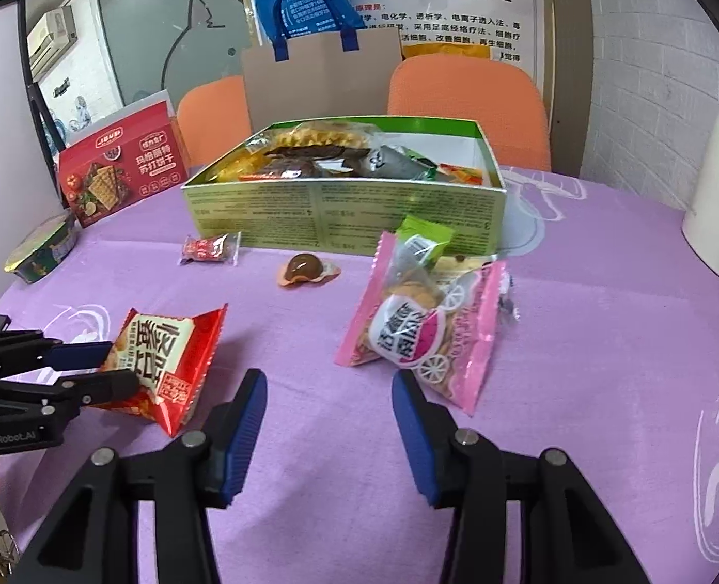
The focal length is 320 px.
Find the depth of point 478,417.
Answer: 15.4 cm
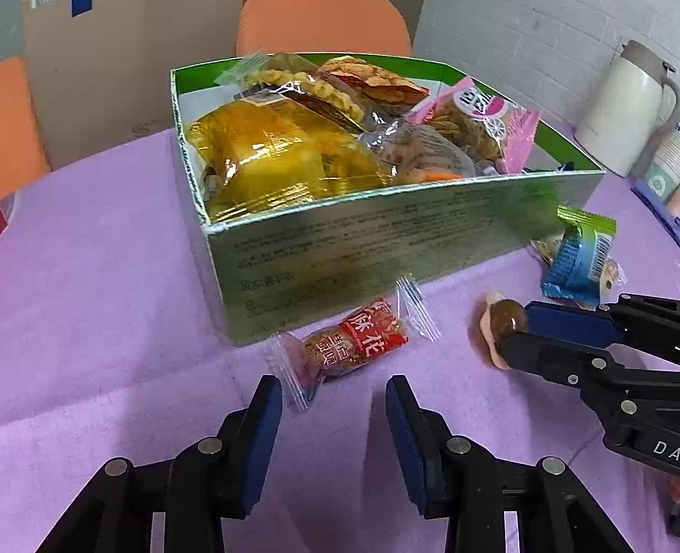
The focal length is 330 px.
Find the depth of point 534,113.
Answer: 18.6 cm
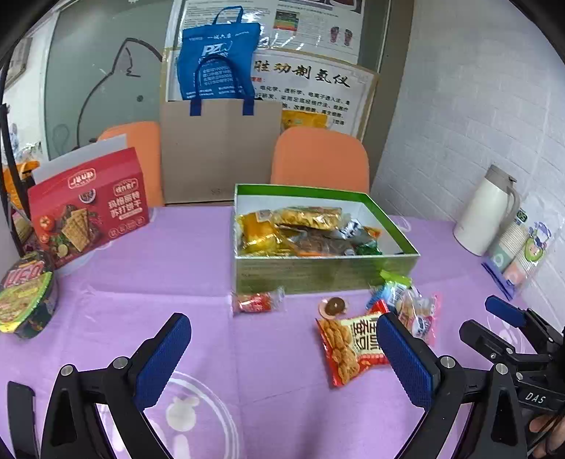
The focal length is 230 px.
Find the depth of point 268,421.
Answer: 15.7 cm
